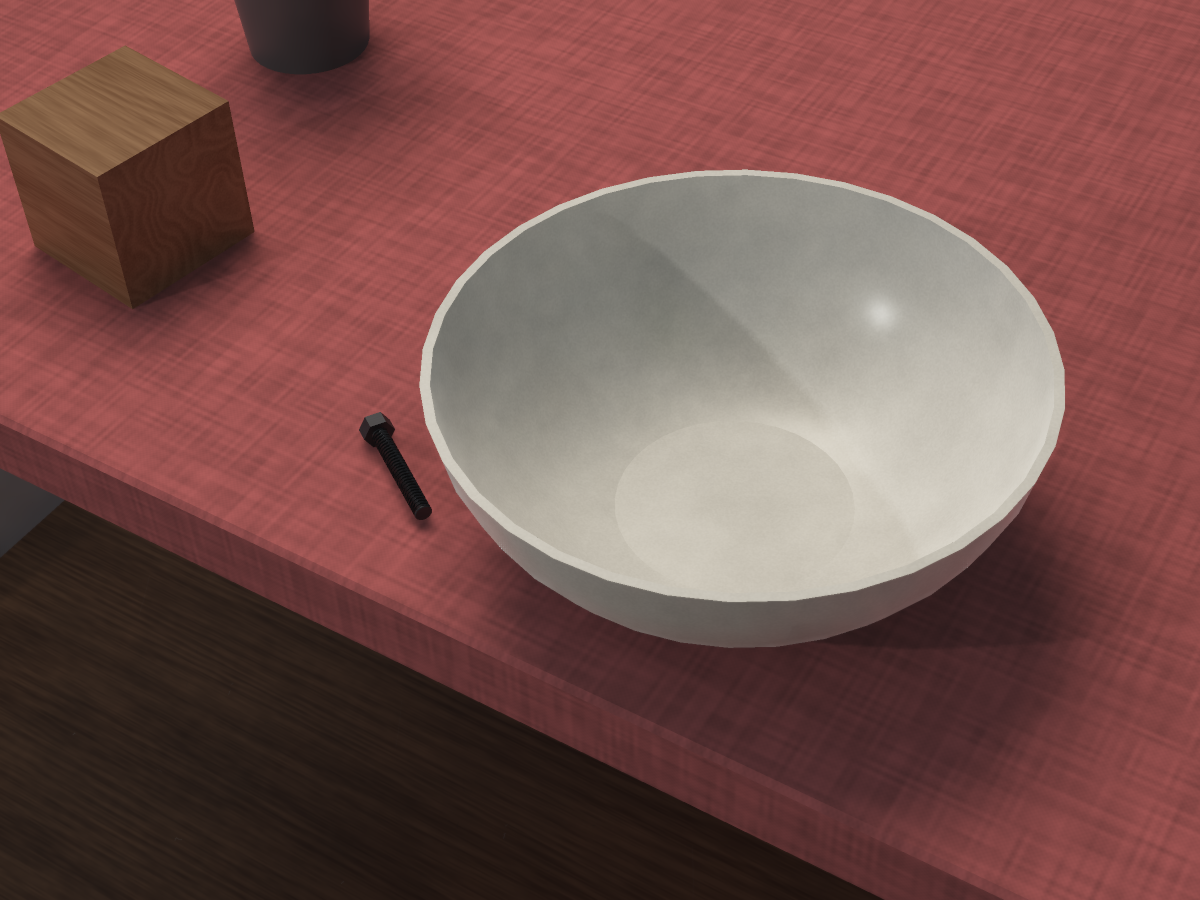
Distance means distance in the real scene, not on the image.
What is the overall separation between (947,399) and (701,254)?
0.312 feet

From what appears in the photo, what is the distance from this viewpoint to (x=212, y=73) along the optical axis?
0.76 metres

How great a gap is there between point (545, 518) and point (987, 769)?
0.15 metres

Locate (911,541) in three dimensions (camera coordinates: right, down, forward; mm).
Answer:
(93, 27, 546)

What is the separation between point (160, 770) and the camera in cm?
133.0

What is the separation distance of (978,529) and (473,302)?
17.4cm

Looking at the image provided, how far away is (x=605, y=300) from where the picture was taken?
59.7cm

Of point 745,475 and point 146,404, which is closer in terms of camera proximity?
point 745,475

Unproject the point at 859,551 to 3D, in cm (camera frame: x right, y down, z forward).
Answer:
(7.8, 3.1, 55.1)

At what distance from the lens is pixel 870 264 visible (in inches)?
23.22

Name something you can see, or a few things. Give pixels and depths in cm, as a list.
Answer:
- bowl (741, 403): 59.9 cm

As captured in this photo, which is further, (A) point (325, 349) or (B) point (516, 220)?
(B) point (516, 220)

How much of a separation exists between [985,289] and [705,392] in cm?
9.8

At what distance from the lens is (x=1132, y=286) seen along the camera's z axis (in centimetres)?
64.5

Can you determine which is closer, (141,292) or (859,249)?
(859,249)

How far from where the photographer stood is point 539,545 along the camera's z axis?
1.564ft

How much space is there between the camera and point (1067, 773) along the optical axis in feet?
1.64

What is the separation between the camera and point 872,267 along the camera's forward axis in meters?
0.59
